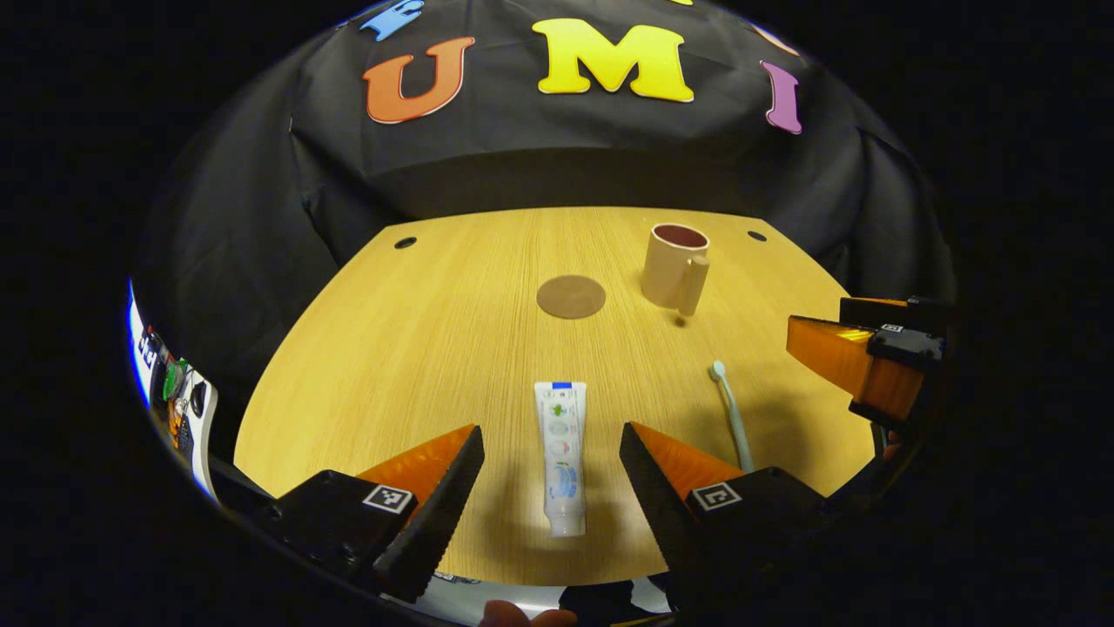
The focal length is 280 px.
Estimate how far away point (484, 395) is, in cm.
23.5
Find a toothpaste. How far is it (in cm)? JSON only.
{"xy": [561, 456], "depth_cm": 17.4}
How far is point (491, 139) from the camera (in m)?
0.453
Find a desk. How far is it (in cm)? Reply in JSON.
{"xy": [419, 331], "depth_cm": 29.6}
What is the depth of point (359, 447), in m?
0.184
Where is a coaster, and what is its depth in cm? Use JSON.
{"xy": [572, 295], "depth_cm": 33.2}
